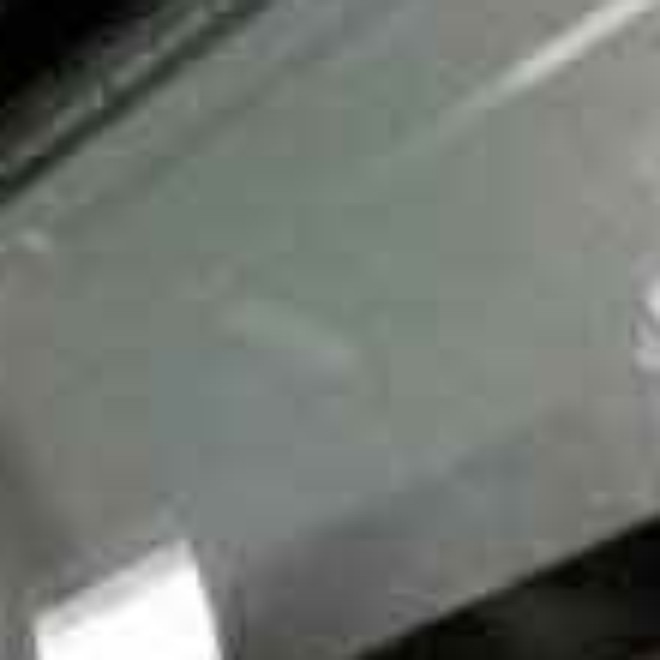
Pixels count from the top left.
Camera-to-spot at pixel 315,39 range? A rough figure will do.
204 mm.
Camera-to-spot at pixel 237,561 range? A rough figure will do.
208 mm.
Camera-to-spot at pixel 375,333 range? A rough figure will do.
197 mm.
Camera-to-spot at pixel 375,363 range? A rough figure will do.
197 mm.
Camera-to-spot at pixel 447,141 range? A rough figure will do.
193 mm.
